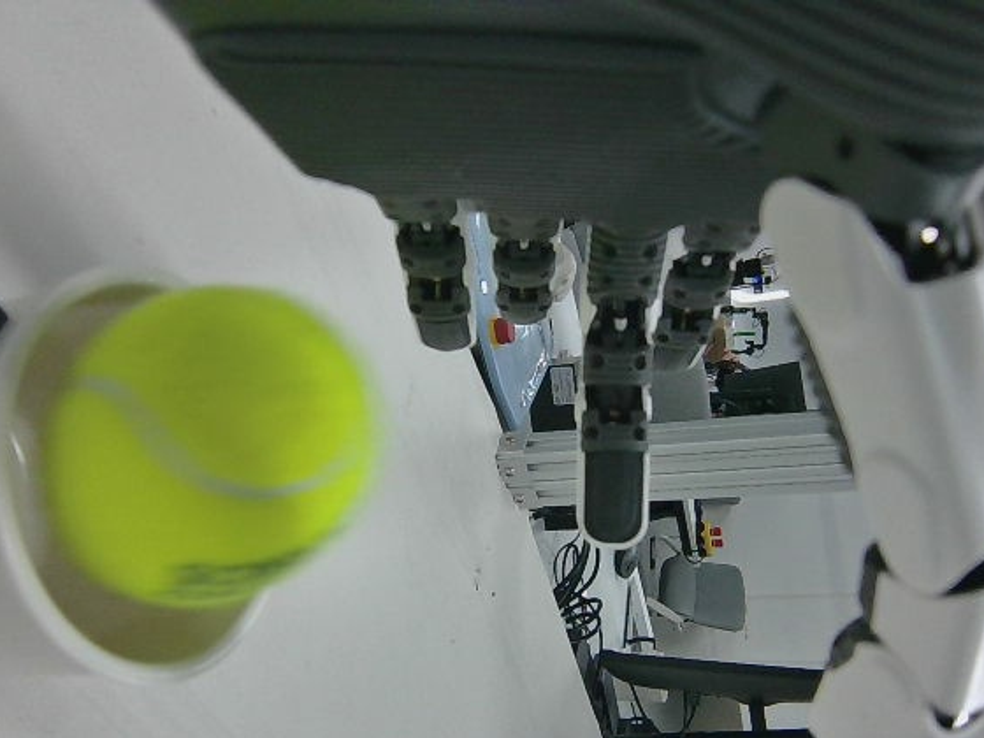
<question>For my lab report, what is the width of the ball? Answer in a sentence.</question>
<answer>To fit around the ball, the fingers should spread 7.6 centimetres.</answer>
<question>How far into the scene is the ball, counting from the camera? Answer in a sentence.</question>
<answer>The ball appears at a camera distance of 16.8 centimetres.</answer>
